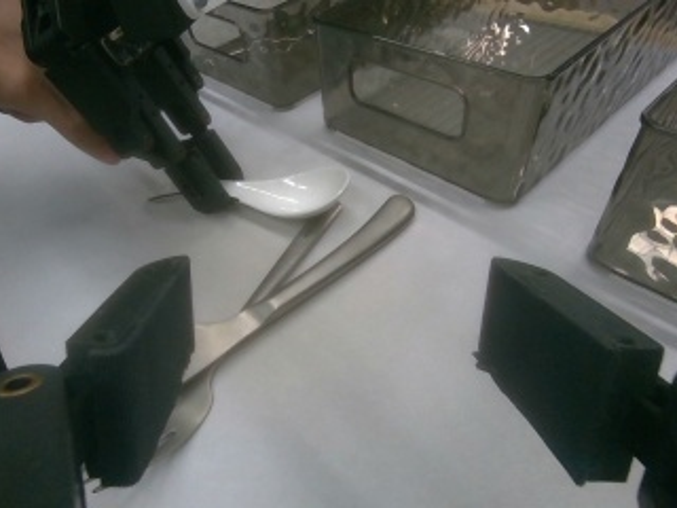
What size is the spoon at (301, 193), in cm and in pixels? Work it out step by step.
Actual size: about 6.2 cm
Edge pixels: (240, 202), (343, 188)
Apparent size = sqrt((343 - 240)^2 + (202 - 188)^2) = 104 px
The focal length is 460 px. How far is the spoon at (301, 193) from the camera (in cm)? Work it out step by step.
Distance from the camera = focal length * actual size / apparent size = 460 * 6.2 / 104 = 27.4 cm
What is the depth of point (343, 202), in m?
0.279
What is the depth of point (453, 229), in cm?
25.2
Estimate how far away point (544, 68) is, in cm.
36.1
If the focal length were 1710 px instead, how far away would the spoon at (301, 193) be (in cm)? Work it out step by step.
Distance from the camera = focal length * actual size / apparent size = 1710 * 6.2 / 104 = 101.9 cm
